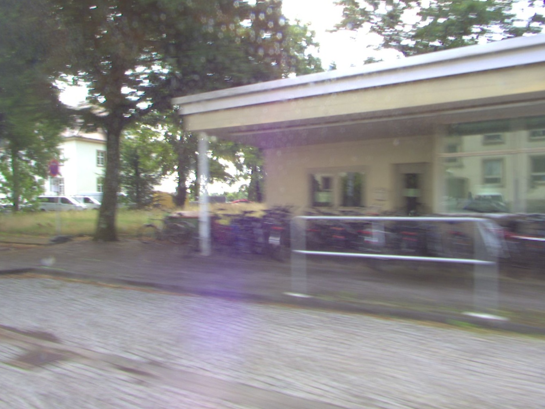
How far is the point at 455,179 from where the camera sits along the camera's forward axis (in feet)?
29.7

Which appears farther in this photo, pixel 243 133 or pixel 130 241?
pixel 130 241

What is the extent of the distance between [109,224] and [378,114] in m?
9.37

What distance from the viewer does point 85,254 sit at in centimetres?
1030

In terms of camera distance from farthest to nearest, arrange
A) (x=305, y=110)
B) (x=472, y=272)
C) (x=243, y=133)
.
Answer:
(x=243, y=133)
(x=305, y=110)
(x=472, y=272)

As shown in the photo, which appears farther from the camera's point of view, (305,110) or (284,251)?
(284,251)

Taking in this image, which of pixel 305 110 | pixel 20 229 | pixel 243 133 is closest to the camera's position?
pixel 305 110

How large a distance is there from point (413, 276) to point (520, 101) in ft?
11.4

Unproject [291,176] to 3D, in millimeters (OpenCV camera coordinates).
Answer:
(609, -871, 12928)

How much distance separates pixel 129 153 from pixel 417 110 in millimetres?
34075

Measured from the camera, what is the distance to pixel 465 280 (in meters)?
6.85

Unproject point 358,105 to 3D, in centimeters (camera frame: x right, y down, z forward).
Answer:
(168, -186, 787)

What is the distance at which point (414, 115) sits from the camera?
8.00m

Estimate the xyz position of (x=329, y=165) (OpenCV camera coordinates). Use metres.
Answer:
(1.73, -1.16, 12.37)

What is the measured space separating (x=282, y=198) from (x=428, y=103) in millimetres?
6449

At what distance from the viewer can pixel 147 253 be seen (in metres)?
10.2

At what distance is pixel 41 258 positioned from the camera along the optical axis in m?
9.54

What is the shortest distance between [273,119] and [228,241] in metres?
3.03

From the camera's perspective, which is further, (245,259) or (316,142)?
(316,142)

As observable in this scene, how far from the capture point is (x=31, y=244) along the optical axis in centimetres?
1326

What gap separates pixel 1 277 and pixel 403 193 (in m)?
10.3

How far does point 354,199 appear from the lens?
67.0 ft

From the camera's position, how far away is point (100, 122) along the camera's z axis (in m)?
12.6
